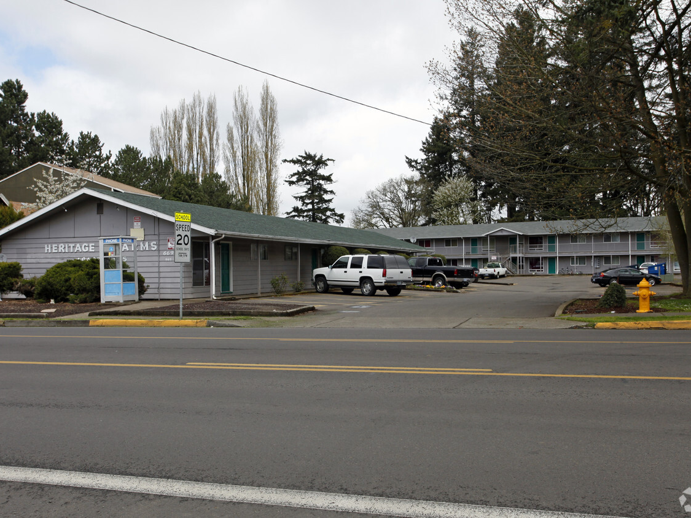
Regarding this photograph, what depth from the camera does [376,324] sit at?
623 inches

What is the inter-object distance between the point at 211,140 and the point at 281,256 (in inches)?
1118

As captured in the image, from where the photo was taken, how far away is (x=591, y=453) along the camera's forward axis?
15.9 ft

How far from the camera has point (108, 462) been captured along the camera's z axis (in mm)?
4723

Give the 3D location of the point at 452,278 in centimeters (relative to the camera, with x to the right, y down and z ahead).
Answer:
(732, 137, 3892)

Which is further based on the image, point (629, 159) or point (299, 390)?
point (629, 159)

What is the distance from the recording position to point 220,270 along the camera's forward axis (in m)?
24.2

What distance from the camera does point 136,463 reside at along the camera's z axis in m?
4.69

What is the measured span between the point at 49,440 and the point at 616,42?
1712cm

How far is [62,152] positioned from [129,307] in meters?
43.5

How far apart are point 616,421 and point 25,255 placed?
26037 mm

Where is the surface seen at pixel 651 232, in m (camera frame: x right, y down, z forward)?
(31.99, -2.72, 59.72)

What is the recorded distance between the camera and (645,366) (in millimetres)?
8704

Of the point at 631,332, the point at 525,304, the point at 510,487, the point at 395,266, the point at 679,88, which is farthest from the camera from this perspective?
the point at 395,266

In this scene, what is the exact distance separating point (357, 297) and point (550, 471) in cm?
2167

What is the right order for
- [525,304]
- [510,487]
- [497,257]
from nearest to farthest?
[510,487] < [525,304] < [497,257]

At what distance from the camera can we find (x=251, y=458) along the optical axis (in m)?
4.80

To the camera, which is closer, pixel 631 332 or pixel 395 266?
pixel 631 332

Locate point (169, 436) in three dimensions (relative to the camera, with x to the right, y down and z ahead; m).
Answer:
(-1.69, 1.71, 5.40)

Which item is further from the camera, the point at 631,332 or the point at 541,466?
the point at 631,332

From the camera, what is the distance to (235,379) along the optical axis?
26.2 ft

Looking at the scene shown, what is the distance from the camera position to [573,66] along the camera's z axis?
1695 cm

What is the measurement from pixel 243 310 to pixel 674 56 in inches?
628
